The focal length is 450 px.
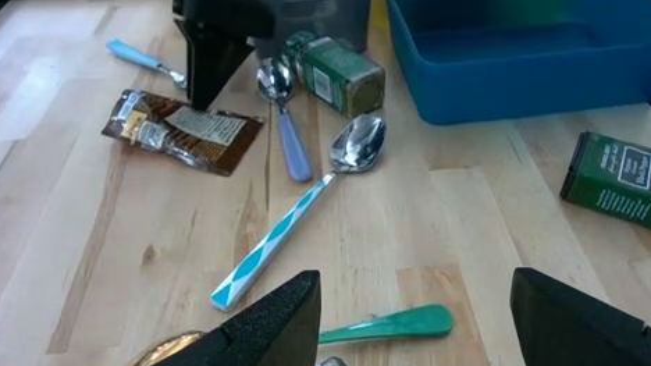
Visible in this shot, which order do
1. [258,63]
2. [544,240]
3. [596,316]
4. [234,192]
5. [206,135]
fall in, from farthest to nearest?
[258,63]
[206,135]
[234,192]
[544,240]
[596,316]

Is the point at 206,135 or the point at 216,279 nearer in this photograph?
the point at 216,279

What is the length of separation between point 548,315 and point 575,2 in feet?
1.78

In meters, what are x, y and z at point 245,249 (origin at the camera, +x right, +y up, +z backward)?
(-0.055, -0.047, -0.323)

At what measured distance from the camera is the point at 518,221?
31.6 centimetres

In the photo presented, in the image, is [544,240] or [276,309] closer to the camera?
[276,309]

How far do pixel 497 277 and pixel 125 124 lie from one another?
0.33 m

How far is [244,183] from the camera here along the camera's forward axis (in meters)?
0.37

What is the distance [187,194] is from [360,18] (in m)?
0.26

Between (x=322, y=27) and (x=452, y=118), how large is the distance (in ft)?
0.56

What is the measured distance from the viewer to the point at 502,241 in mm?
305

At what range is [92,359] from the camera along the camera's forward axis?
10.86 inches

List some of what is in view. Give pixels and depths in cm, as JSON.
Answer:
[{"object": "green-handled spoon", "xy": [387, 323], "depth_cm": 26.1}, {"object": "small green tin", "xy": [335, 73], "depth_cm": 40.8}, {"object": "blue-and-white striped spoon", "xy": [292, 219], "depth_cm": 32.4}, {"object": "blue bin", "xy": [534, 31], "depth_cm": 51.3}]

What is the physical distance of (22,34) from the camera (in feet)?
1.95

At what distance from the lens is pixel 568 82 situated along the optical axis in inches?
14.71

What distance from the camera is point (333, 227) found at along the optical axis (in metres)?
0.33

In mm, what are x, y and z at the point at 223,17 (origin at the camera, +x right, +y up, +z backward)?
(-77, 127, -365)

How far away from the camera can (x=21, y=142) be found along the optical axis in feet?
1.44
